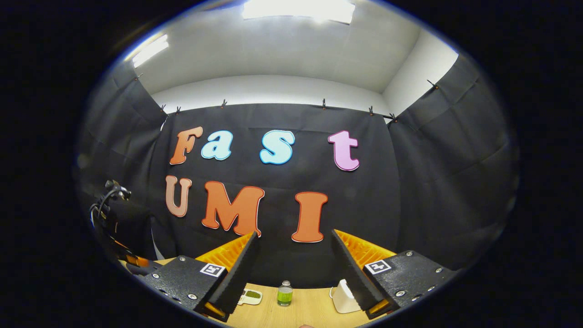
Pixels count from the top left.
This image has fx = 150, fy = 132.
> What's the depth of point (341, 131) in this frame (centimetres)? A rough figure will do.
88
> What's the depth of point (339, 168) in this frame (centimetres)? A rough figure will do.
78
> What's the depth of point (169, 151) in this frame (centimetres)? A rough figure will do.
75
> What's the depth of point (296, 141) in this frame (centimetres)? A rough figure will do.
85
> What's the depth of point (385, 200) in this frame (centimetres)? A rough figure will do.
69
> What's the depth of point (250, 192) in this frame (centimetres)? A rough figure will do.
71
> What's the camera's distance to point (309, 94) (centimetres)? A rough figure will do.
170
